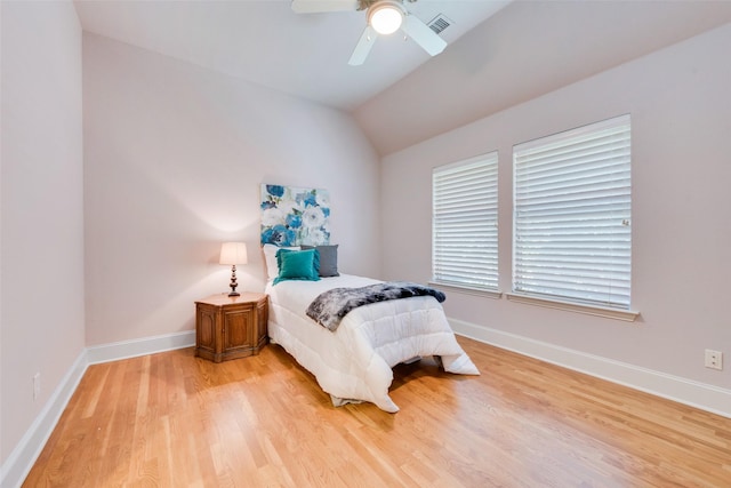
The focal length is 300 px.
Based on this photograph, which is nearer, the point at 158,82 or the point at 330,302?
the point at 330,302

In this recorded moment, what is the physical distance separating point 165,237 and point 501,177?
3536 mm

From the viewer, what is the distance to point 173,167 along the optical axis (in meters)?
3.11

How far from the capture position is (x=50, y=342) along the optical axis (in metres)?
1.86

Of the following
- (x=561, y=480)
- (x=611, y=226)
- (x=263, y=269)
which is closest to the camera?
(x=561, y=480)

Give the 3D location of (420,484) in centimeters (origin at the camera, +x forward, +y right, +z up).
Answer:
(138, 25, -110)

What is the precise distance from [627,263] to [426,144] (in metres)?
2.55

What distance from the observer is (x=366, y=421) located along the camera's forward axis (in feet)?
6.11

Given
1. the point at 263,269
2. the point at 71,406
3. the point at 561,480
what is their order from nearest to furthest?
the point at 561,480 < the point at 71,406 < the point at 263,269

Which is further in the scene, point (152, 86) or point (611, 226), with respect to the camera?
point (152, 86)

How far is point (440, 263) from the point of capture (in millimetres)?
3938

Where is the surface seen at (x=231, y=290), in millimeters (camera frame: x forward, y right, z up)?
(3418, -1527, -533)

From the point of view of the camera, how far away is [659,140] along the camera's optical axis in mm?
2168

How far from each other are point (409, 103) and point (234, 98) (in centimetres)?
205

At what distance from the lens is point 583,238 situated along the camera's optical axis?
2.57 m

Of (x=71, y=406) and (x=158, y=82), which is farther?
(x=158, y=82)

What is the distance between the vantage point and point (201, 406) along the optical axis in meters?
2.04

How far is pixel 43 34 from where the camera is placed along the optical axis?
5.96 ft

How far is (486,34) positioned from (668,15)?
3.92 ft

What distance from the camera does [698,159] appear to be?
79.5 inches

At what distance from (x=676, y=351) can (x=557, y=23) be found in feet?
8.37

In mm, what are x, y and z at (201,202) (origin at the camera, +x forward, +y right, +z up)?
(3264, -1780, 447)

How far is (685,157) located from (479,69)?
1.77 metres
